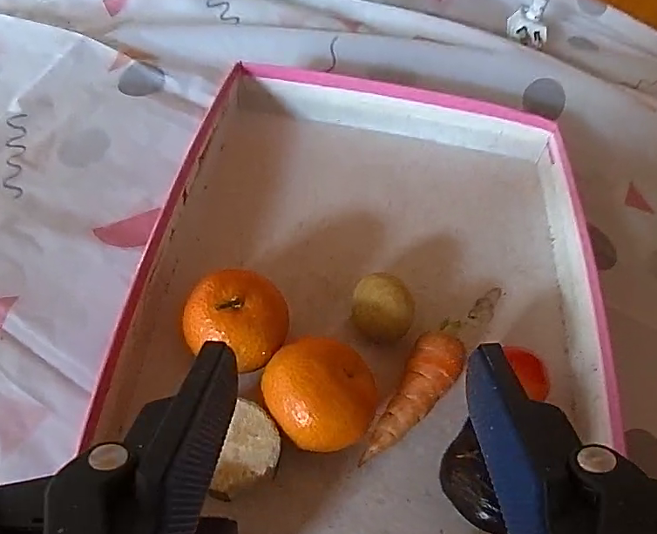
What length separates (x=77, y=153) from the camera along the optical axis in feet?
0.874

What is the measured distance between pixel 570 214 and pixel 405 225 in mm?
83

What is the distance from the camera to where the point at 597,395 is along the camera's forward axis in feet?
0.636

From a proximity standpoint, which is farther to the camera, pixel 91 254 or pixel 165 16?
pixel 165 16

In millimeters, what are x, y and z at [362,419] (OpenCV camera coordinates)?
(11, 51, 174)

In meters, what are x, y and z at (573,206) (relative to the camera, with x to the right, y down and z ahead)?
(0.121, -0.028, 0.244)

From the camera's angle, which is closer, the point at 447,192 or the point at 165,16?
the point at 447,192

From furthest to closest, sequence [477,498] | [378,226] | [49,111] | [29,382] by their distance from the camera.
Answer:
[49,111], [378,226], [29,382], [477,498]

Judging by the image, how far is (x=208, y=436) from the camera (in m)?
0.094

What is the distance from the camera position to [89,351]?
20.3 cm

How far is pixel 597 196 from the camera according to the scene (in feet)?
0.955

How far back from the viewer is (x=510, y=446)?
86 millimetres

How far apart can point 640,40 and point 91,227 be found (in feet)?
1.534

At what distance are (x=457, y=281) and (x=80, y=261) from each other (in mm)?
174

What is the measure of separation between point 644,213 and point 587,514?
0.928 ft

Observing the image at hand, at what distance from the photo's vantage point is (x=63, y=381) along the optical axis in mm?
194

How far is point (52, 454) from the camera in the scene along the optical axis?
17.7 centimetres

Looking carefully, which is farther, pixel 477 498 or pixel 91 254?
pixel 91 254

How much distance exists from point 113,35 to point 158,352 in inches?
9.48

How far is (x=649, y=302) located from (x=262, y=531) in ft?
0.737

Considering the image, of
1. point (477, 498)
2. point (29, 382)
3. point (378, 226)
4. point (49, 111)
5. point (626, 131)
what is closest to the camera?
point (477, 498)

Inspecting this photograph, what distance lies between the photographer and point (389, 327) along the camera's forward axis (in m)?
0.208

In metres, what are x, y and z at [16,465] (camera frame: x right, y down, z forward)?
(-0.120, 0.079, 0.172)
